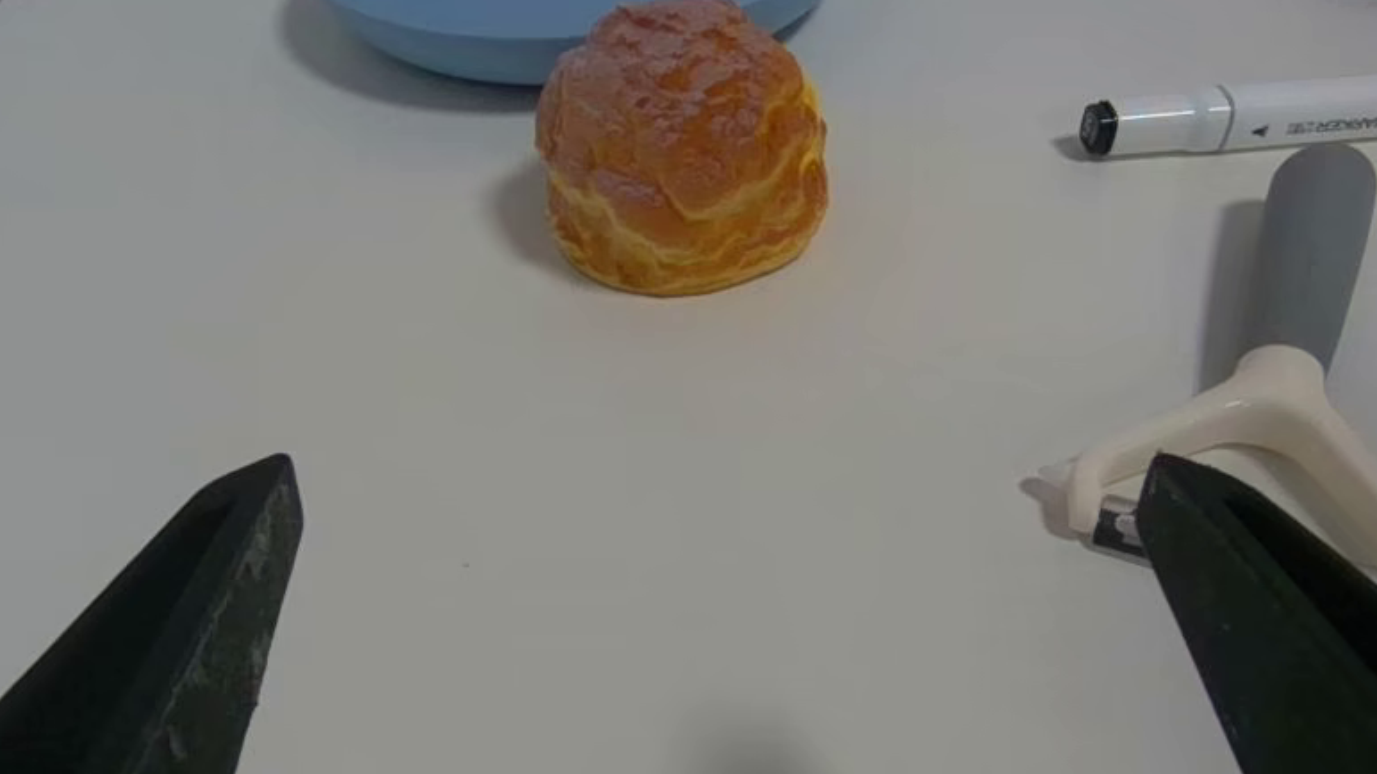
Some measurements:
Q1. Who is nearer to the camera, the marker or the bun?
A1. The bun is the nearer one.

Q2. Give me the width of the bun, please.
A2. Probably around 2.6 inches.

